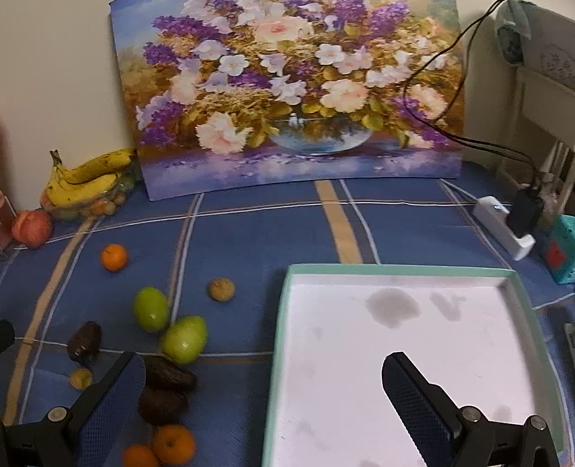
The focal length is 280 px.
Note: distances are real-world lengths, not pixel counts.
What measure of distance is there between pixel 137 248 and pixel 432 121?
52.8 centimetres

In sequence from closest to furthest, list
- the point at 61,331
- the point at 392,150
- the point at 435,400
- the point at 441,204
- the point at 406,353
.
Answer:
1. the point at 435,400
2. the point at 406,353
3. the point at 61,331
4. the point at 441,204
5. the point at 392,150

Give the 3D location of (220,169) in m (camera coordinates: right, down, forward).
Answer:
(-0.109, -0.107, 0.451)

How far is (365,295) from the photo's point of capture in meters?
0.290

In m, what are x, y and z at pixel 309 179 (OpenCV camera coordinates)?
(0.037, -0.091, 0.471)

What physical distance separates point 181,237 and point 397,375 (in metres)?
0.348

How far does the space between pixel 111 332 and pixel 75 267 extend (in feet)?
0.541

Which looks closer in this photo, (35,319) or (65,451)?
(65,451)

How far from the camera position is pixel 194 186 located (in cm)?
46.0

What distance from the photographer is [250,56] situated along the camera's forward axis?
368mm

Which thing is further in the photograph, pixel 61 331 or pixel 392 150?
pixel 392 150

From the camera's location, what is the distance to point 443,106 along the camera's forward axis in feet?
1.355

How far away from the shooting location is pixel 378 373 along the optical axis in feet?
0.731

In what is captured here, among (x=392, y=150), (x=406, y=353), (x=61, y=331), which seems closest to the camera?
(x=406, y=353)

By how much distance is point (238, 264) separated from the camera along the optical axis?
33.2 cm

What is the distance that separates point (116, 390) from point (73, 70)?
59.0cm

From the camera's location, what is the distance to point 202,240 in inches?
14.47

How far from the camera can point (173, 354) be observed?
0.720 ft

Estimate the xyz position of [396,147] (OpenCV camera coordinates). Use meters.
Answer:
(0.190, -0.153, 0.450)

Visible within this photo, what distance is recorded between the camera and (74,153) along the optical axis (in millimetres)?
451

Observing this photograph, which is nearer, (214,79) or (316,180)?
(214,79)

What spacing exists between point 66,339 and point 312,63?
51.7 centimetres

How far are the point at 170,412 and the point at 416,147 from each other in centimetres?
52.0
